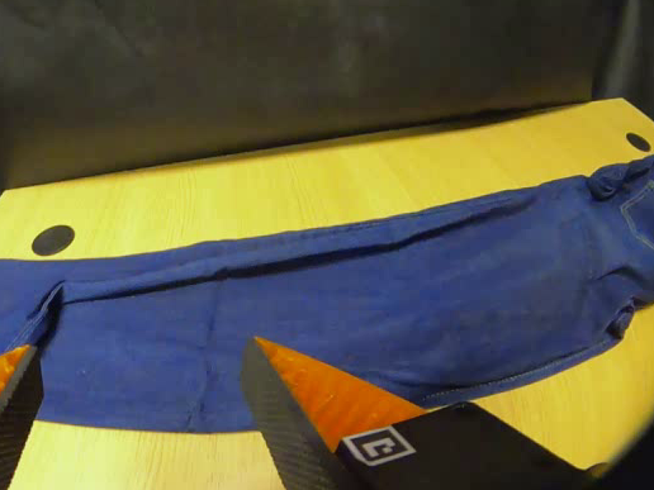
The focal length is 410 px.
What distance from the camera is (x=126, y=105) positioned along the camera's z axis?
1.197ft

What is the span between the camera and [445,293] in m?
0.310

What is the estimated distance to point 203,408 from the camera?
0.235 meters

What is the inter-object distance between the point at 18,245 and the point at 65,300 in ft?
0.466

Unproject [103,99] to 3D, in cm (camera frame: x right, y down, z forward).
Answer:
(-23.0, -17.8, 35.0)

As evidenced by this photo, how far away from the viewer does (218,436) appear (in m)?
0.226

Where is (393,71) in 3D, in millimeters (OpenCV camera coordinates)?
(94, -212, 425)

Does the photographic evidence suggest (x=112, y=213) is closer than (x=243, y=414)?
No

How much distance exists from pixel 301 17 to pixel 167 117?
194 millimetres

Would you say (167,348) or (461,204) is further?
(461,204)

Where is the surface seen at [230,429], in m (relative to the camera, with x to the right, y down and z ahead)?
(-0.046, 0.133, 0.227)

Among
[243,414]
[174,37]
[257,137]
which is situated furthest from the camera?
[257,137]

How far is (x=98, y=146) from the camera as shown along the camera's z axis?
15.49 inches

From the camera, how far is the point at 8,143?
0.348 metres

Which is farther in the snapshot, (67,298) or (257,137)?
(257,137)

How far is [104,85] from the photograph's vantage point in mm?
338

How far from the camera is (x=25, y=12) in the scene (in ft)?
0.799

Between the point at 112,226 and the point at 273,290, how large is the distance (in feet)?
0.643

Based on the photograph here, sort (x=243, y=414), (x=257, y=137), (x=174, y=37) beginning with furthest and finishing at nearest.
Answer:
1. (x=257, y=137)
2. (x=174, y=37)
3. (x=243, y=414)

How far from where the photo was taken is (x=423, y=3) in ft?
1.213

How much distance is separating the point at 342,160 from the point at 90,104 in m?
0.296

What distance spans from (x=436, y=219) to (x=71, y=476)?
36.0cm

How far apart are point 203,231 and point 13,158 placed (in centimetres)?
27.5
